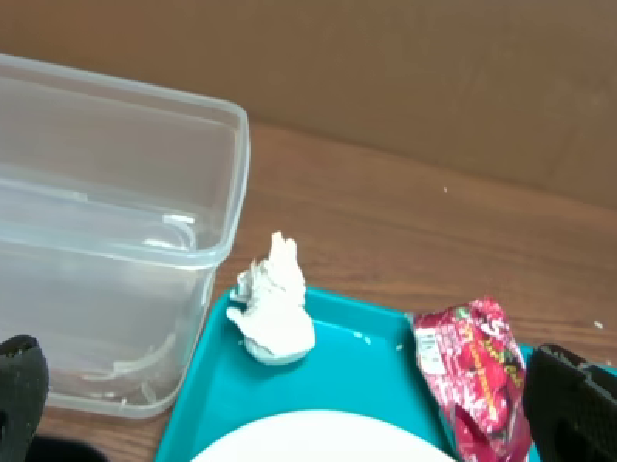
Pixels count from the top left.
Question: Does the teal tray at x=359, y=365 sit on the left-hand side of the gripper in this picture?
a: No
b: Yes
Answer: a

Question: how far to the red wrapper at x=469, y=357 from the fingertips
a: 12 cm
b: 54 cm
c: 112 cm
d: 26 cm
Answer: d

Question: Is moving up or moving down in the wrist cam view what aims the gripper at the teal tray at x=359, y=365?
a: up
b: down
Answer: b

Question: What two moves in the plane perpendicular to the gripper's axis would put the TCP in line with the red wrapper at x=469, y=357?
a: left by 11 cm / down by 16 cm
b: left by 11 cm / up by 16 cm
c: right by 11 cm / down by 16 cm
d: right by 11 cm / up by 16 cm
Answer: c

